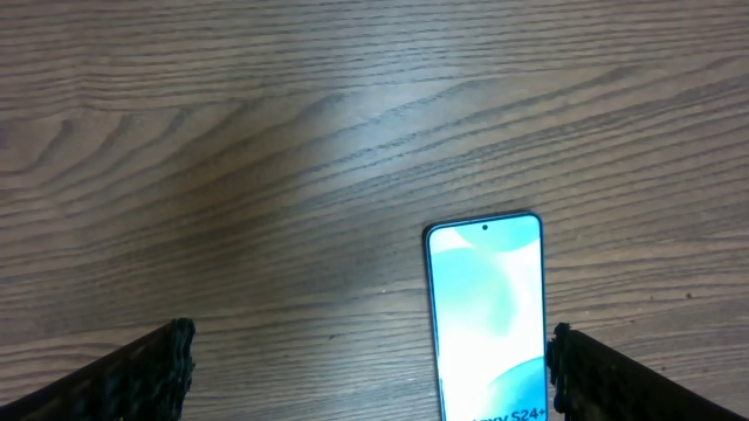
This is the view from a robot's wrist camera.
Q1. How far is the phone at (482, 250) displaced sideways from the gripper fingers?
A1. Around 6.7cm to the right.

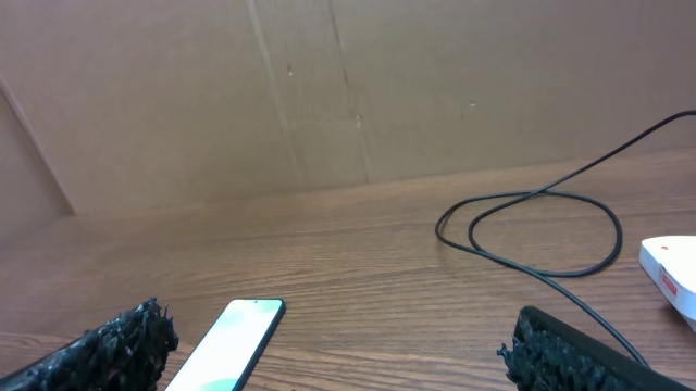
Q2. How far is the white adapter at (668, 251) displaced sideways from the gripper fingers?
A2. Around 27.6cm to the right.

